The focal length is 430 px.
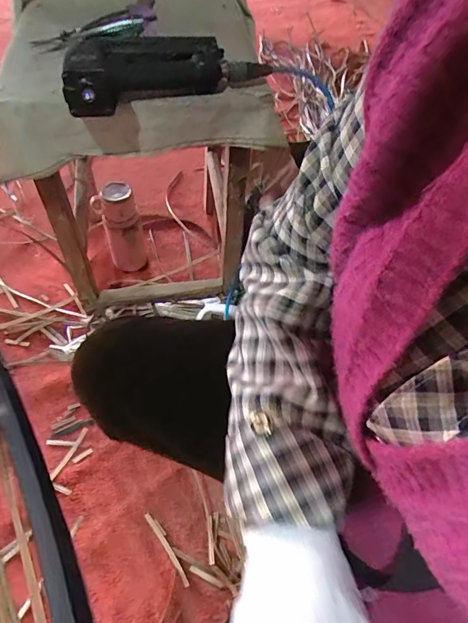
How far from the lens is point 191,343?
0.504 metres

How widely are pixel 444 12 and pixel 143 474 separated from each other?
0.765m

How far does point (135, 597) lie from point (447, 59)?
76.6 centimetres

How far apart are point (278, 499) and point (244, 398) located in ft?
0.208

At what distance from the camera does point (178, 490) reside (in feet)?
2.474

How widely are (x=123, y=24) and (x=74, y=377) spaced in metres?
0.511

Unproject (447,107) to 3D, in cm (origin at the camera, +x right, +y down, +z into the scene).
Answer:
(8.6, -8.3, 17.2)

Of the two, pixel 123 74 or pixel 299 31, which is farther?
pixel 299 31

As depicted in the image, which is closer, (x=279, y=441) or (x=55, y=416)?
(x=279, y=441)

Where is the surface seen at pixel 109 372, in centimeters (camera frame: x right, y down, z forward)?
(-13.6, 6.7, 46.8)

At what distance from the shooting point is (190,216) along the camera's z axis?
3.790ft

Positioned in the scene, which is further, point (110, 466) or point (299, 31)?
point (299, 31)

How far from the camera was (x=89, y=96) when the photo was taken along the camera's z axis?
0.517m

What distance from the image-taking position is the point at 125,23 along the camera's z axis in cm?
61.9

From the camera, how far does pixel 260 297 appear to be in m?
0.283

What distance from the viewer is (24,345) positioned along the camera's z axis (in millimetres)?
905

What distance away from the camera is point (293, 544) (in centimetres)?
23.4

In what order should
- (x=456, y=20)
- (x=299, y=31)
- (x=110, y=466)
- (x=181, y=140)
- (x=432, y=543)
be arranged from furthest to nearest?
(x=299, y=31) → (x=110, y=466) → (x=181, y=140) → (x=432, y=543) → (x=456, y=20)

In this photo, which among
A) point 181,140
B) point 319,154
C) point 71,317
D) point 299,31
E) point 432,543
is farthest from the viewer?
point 299,31

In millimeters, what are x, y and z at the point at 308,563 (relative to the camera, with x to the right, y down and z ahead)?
(39, 133, 226)

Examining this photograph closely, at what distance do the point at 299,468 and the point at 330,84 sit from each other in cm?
158.3

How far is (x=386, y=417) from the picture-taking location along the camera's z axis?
190 mm

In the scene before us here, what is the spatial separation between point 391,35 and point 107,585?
2.539 ft
